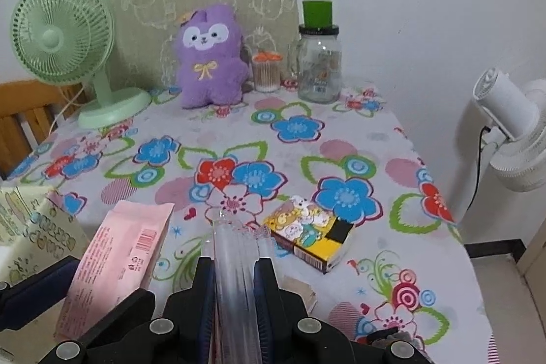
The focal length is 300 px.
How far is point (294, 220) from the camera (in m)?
0.28
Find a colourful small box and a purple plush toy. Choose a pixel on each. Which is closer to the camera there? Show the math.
Colourful small box: pixel (308, 230), depth: about 26.5 cm
Purple plush toy: pixel (212, 71), depth: about 52.9 cm
Depths: 26.5 < 52.9
Answer: colourful small box
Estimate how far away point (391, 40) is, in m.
0.55
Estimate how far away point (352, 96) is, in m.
0.54
